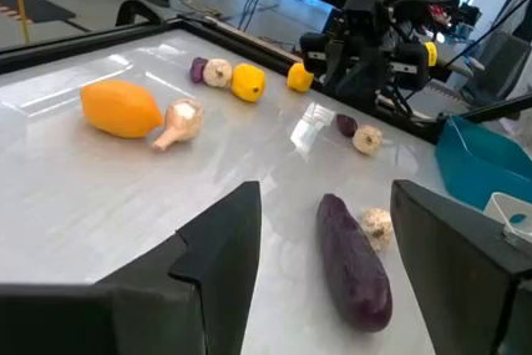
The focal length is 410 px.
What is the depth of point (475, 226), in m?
0.076
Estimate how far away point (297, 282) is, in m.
0.309
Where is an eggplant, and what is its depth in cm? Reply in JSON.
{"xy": [356, 262], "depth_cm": 29.6}
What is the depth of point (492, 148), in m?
0.685
